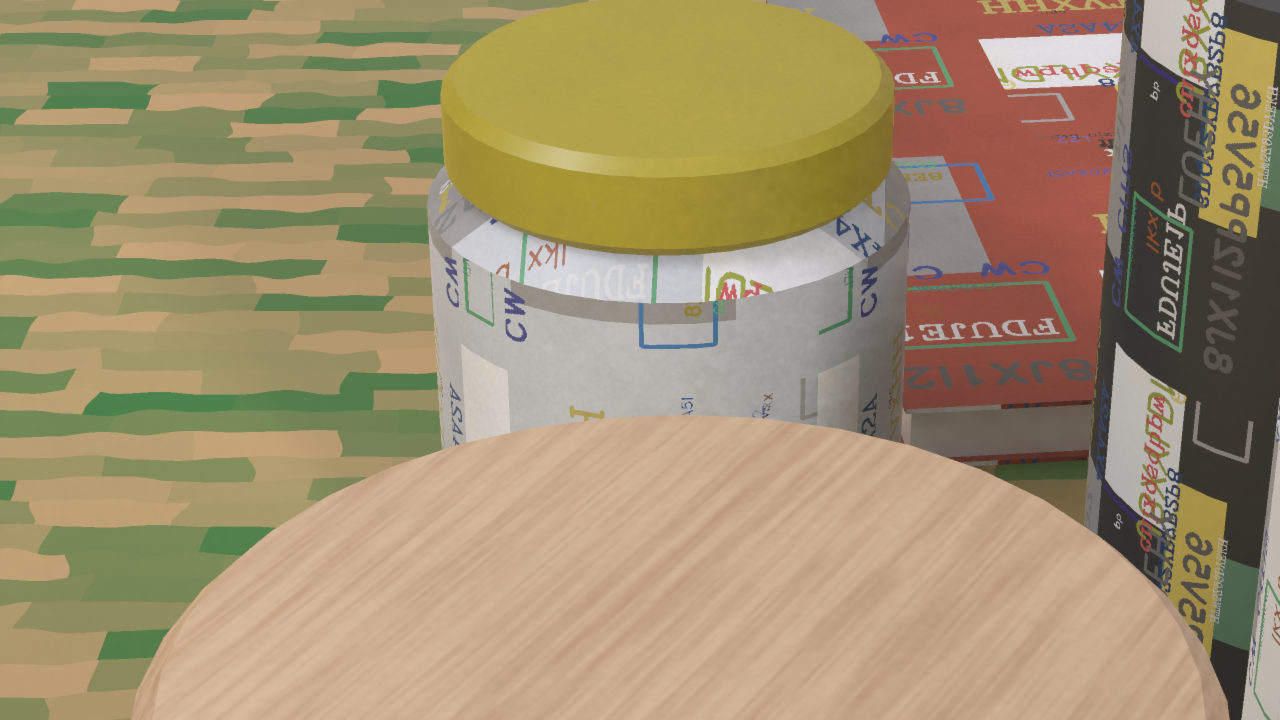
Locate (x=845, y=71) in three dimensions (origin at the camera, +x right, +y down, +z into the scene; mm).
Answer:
(31, -43, 384)

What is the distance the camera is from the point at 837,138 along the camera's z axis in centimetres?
36.6

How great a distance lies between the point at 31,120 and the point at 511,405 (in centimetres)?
28.5

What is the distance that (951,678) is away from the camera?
7.10 inches

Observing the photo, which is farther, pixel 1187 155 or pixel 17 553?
pixel 17 553

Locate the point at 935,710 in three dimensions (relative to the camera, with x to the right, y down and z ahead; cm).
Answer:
(2.0, 2.4, 17.7)

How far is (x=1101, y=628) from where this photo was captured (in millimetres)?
185

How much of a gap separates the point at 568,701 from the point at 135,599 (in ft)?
0.910

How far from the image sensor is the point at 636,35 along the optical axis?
398 mm

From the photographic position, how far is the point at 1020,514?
0.199 meters

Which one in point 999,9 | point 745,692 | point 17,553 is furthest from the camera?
point 999,9

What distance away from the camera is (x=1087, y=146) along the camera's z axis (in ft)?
1.878

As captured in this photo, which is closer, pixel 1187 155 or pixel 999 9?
pixel 1187 155

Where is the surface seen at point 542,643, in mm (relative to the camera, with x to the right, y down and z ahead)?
(-7, 20, 185)

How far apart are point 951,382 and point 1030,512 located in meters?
0.282

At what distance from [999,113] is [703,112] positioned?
0.757 feet

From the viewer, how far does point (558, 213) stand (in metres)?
0.363

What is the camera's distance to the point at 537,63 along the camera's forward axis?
38.8cm

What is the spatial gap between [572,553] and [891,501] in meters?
0.026

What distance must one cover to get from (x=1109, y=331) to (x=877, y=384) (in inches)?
1.48

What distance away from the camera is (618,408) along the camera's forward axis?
0.372m

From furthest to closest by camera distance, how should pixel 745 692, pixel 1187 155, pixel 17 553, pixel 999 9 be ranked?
pixel 999 9 → pixel 17 553 → pixel 1187 155 → pixel 745 692
